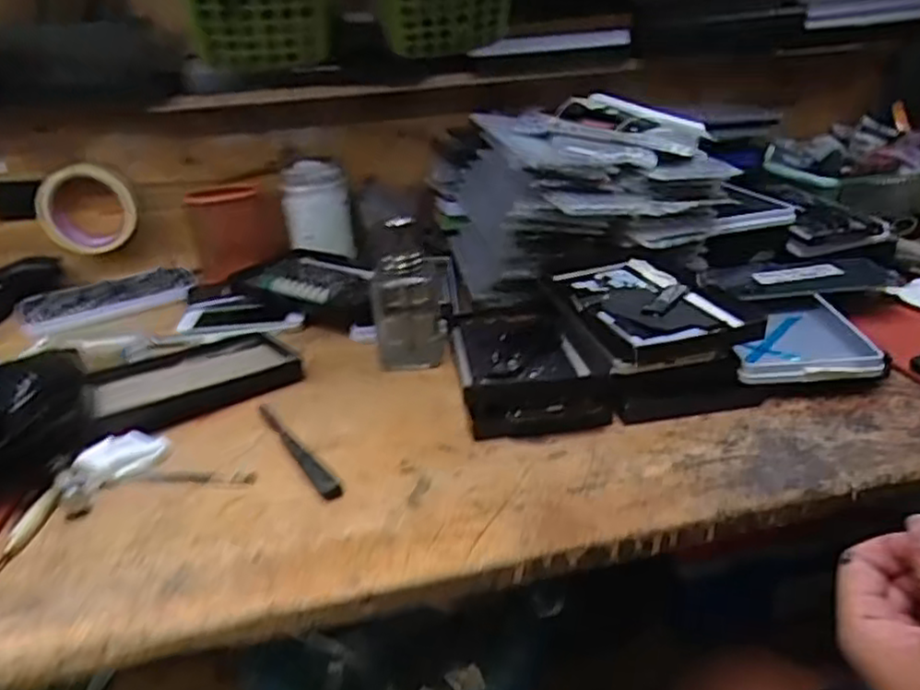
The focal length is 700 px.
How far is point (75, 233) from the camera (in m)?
0.75
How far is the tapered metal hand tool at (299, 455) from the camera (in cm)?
49.5
